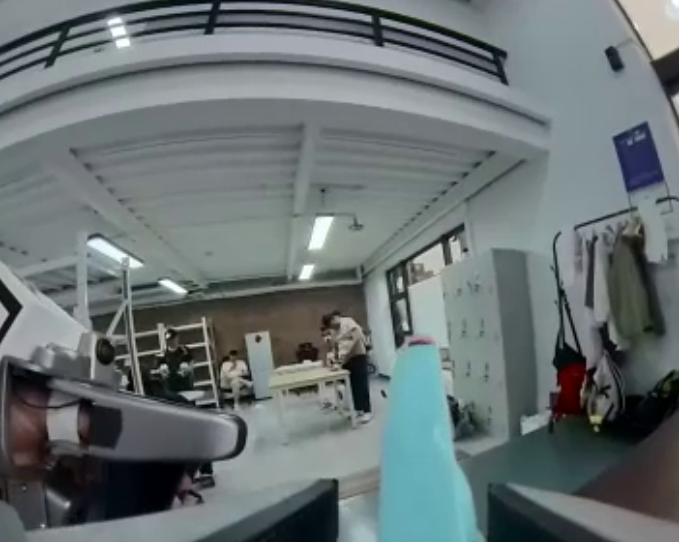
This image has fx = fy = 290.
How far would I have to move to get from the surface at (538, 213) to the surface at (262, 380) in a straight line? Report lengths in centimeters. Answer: 530.6
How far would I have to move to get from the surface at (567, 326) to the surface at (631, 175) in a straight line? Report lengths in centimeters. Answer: 120.1
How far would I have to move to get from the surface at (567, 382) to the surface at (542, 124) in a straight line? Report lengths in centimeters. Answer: 218.1
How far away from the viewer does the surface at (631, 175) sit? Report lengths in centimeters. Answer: 138.3
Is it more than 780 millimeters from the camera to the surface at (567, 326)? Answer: yes
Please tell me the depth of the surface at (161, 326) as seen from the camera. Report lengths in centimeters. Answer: 531.0
